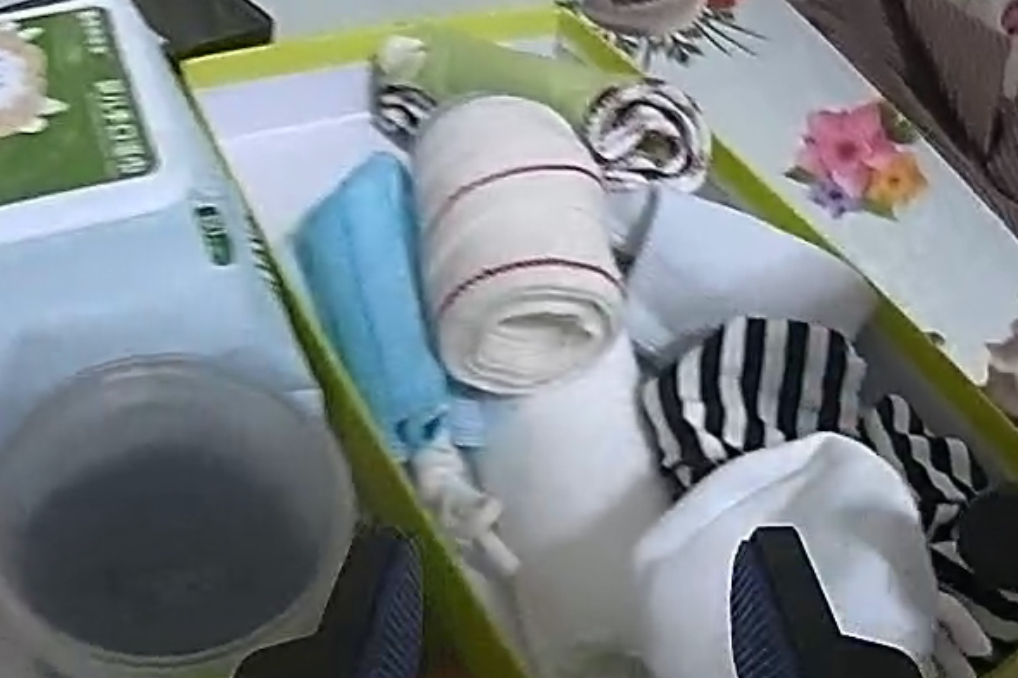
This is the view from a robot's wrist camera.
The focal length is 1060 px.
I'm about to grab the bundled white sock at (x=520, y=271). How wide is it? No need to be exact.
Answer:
4 centimeters
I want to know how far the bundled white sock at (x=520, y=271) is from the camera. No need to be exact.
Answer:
23 centimeters
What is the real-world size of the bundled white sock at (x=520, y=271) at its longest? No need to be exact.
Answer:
7 centimeters
